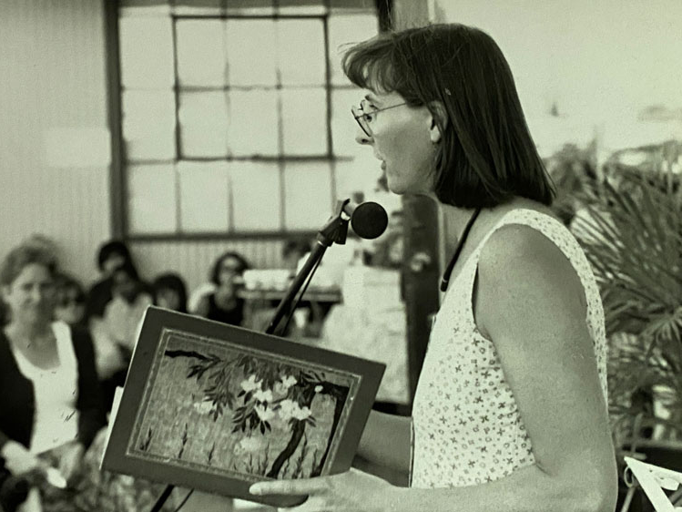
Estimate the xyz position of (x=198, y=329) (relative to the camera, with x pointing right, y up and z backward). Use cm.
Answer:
(-17, -9, -126)

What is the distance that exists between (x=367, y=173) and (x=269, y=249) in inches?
56.7

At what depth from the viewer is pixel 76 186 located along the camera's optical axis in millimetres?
5665

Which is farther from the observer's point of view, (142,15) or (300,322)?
(142,15)

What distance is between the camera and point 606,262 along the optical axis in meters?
2.51

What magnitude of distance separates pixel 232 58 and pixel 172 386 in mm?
4459

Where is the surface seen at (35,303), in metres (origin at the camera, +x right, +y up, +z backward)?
(-1.05, -0.16, -3.57)

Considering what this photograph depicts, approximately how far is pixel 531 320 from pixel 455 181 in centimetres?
25

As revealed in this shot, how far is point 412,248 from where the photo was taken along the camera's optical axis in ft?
11.7

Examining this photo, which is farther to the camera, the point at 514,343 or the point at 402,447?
the point at 402,447

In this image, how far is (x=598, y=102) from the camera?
3433 millimetres

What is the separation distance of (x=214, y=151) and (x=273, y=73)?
0.54 meters

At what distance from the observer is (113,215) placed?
5699 mm

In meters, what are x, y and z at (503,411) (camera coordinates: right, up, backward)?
(0.19, -0.18, -1.21)

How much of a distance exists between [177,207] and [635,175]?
3.41 m

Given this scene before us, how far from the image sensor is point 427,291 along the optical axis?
356cm

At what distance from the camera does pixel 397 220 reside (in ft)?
11.9

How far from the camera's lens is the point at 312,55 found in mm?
5466

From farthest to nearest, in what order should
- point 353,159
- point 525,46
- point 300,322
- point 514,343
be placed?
point 353,159
point 300,322
point 525,46
point 514,343

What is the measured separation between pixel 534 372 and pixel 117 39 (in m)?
5.00

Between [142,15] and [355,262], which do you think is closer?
[355,262]

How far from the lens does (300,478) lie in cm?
129

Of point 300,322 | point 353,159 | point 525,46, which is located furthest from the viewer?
point 353,159
